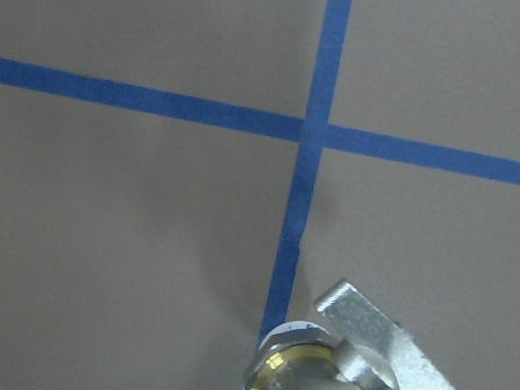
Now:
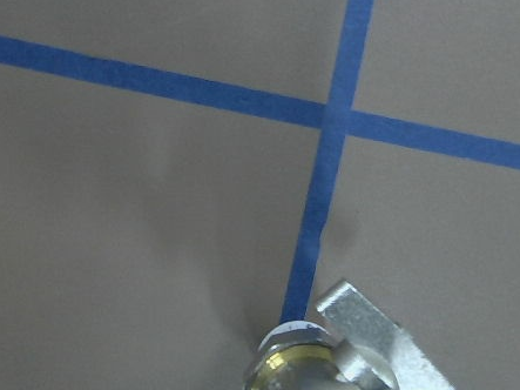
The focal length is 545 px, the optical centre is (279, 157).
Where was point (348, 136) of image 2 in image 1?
[324, 149]
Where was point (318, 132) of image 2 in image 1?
[297, 144]
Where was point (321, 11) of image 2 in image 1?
[298, 32]
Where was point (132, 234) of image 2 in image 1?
[122, 242]
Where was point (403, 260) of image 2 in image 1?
[377, 264]
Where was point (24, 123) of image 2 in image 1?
[19, 139]
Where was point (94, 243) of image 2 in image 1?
[87, 251]
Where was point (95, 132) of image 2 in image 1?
[87, 146]
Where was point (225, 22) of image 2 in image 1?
[209, 43]
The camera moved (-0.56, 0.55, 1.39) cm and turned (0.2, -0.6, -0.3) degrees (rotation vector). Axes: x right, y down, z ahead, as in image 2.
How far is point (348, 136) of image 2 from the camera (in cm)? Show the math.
In image 1: (324, 149)
Lens distortion: small
Corrected for the turn = (324, 149) rotated by (-0.2, 0.6, 0.3) degrees = (330, 151)
Disparity in x = 330 - 348 = -18 px
Pixels from centre = 330 - 279 = 51 px
Depth = (focal length · move right - pixels from centre · move ahead) / disparity = (545 · (-0.56) - 51 · 1.39) / (-18) = (-305.2 - 70.89) / (-18) = -376.09 / (-18) = 20.9 cm
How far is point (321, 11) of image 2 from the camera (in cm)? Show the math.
In image 1: (298, 32)
Lens distortion: small
Corrected for the turn = (298, 32) rotated by (-0.2, 0.6, 0.3) degrees = (304, 34)
Disparity in y = 34 - 11 = 23 px
Pixels from centre = 34 - 157 = -123 px
Depth = (focal length · move down - pixels from centre · move ahead) / disparity = (545 · 0.55 - (-123) · 1.39) / 23 = (299.75 - (-170.97)) / 23 = 470.72 / 23 = 20.5 cm
